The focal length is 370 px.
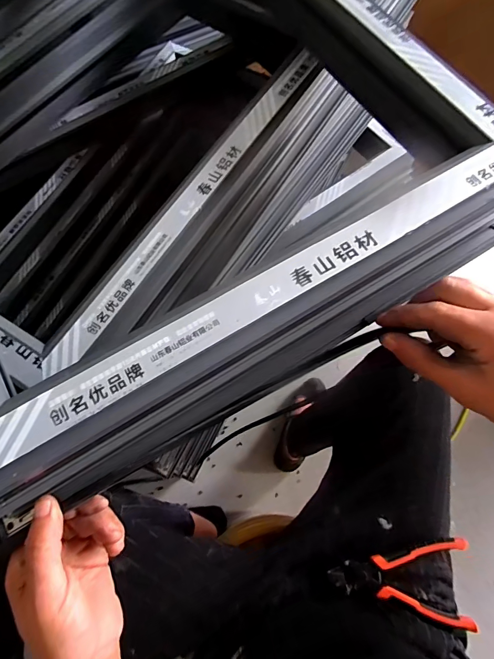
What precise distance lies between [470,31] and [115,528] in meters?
1.335

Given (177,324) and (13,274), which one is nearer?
(177,324)

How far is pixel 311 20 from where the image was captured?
42.8 centimetres

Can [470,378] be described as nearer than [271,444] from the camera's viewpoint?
Yes

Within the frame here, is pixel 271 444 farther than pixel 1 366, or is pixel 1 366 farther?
pixel 271 444

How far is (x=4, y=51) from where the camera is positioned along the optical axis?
566 mm

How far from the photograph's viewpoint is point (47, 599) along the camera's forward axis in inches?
9.42

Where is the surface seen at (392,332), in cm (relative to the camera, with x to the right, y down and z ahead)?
(11.2, 0.3, 28.6)

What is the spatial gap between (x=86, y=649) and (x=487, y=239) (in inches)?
18.43

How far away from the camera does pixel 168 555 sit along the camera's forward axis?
51.0cm

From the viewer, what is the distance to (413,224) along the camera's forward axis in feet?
0.883

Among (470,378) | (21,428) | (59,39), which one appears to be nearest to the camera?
(21,428)

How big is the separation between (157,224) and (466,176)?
0.890 feet

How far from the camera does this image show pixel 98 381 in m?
0.232

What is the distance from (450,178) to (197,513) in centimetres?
78.2

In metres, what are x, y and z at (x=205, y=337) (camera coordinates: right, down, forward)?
(-0.027, 0.005, 0.243)

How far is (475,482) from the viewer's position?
887 millimetres

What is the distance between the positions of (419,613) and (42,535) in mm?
415

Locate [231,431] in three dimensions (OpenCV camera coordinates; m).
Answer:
(-0.040, 0.264, 0.962)

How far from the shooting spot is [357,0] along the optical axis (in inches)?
14.42

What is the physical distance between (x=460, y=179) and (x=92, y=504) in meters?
0.373

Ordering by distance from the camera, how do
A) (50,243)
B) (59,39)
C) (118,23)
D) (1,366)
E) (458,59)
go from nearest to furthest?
(1,366) → (59,39) → (118,23) → (50,243) → (458,59)

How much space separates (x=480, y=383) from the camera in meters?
0.264
